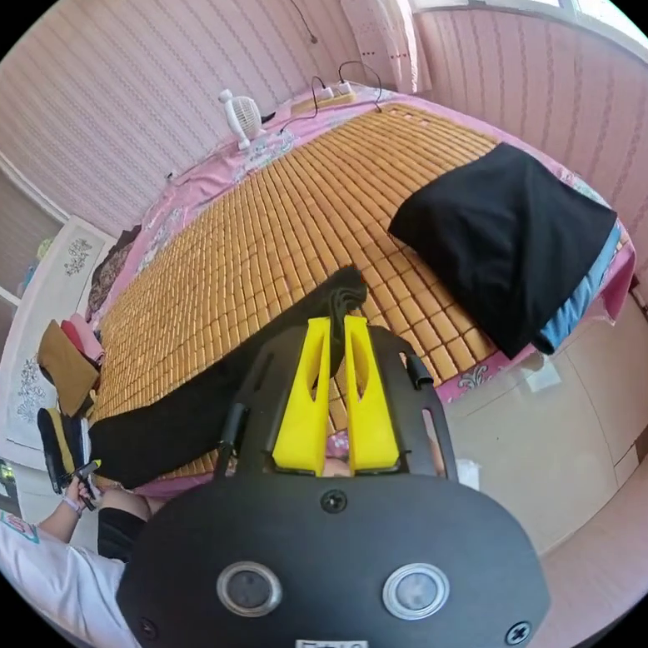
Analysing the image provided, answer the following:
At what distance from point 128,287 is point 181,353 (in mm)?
723

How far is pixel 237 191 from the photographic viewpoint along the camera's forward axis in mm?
716

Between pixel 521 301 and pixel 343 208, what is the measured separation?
14.71 inches

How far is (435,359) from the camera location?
27.5cm

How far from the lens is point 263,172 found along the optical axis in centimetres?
69.7

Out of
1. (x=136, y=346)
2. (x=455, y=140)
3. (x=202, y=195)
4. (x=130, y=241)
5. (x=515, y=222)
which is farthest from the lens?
(x=130, y=241)

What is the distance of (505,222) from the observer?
0.24 m

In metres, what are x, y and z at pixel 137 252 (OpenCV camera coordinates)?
(-1.055, -0.388, 1.041)

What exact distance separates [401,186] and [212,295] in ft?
1.58

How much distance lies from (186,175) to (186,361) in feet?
4.92

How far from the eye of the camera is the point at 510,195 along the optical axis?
240 mm

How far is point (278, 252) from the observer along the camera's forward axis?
0.48 meters

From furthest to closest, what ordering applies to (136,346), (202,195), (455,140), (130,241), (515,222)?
(130,241) > (202,195) > (136,346) > (455,140) > (515,222)

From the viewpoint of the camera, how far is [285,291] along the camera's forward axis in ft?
1.39

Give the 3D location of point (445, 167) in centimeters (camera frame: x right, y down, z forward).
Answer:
(25.4, -33.0, 38.9)

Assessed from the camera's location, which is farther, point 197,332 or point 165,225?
point 165,225

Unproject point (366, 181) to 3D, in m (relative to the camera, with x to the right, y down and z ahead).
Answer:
(0.094, -0.320, 0.462)

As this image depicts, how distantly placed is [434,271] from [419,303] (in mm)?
56

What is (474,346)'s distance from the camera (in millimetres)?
259

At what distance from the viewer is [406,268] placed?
1.108 ft

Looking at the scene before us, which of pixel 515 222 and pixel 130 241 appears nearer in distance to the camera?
pixel 515 222

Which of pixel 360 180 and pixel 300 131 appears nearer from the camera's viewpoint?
pixel 360 180

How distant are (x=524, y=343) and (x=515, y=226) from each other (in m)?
0.16
